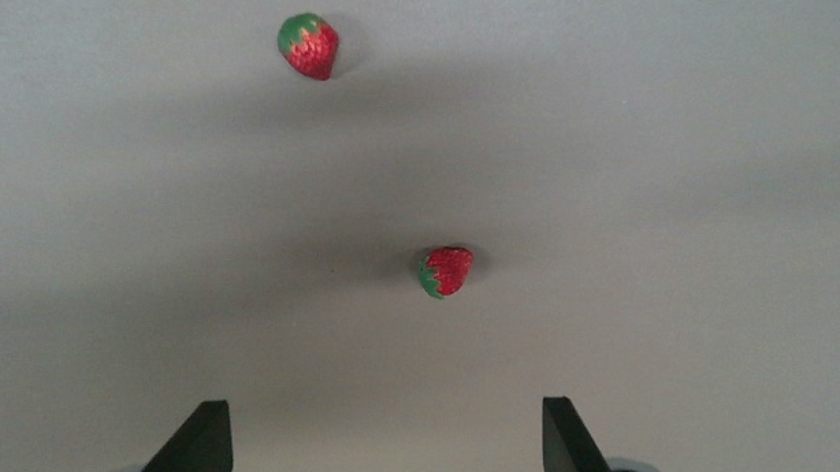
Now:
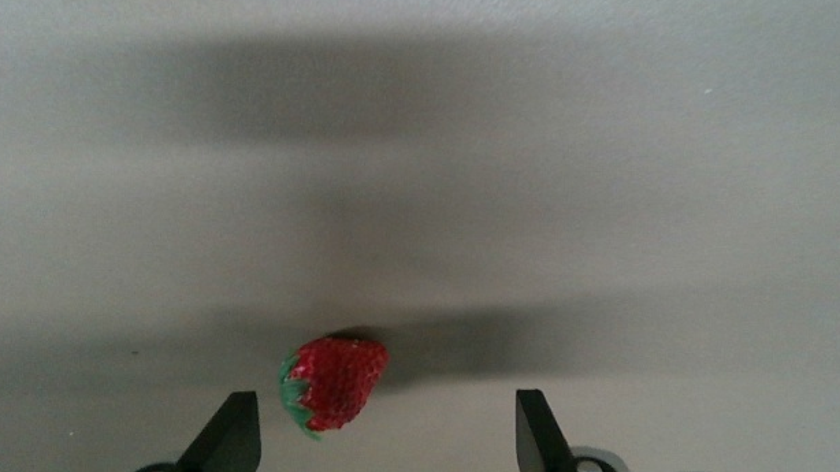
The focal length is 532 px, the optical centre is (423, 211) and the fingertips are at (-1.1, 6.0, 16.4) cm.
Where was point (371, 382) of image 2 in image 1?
[467, 269]
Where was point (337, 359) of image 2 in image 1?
[448, 257]
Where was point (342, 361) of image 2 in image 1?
[451, 258]
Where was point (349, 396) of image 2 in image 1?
[457, 275]
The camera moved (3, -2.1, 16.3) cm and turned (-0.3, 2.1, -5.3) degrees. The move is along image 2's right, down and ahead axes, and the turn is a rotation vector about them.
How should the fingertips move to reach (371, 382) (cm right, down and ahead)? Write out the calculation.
In image 1: (467, 269)
Lens distortion: small
Without the rotation = (467, 269) rotated by (0.3, -2.1, 5.3) degrees = (442, 269)
Disparity in y = 269 - 382 = -113 px
Pixels from centre = 269 - 211 = 58 px
Depth = (focal length * move down - pixels from centre * move ahead) / disparity = (532 * (-2.1) - 58 * 16.3) / (-113) = (-1117.2 - 945.4) / (-113) = -2062.6 / (-113) = 18.3 cm
Right of the camera = (x - centre x) * depth / focal length = (371 - 423) * 18.3 / 532 = -1.8 cm
Down from the camera = (y - centre y) * depth / focal length = (382 - 211) * 18.3 / 532 = 5.9 cm
From the fingertips = (right, down, depth) - fingertips = (-1.8, 5.9, 18.3) - (-1.1, 6.0, 16.4) = (-0.7, -0.1, 1.9) cm
Would the fingertips close on that exact spot? no
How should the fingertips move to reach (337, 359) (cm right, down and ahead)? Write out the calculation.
In image 1: (448, 257)
Lens distortion: small
Without the rotation = (448, 257) rotated by (0.3, -2.1, 5.3) degrees = (424, 255)
Disparity in y = 255 - 359 = -104 px
Pixels from centre = 255 - 211 = 44 px
Depth = (focal length * move down - pixels from centre * move ahead) / disparity = (532 * (-2.1) - 44 * 16.3) / (-104) = (-1117.2 - 717.2) / (-104) = -1834.4 / (-104) = 17.6 cm
Right of the camera = (x - centre x) * depth / focal length = (337 - 423) * 17.6 / 532 = -2.8 cm
Down from the camera = (y - centre y) * depth / focal length = (359 - 211) * 17.6 / 532 = 4.9 cm
From the fingertips = (right, down, depth) - fingertips = (-2.8, 4.9, 17.6) - (-1.1, 6.0, 16.4) = (-1.7, -1.1, 1.2) cm
Would the fingertips close on that exact spot? maybe
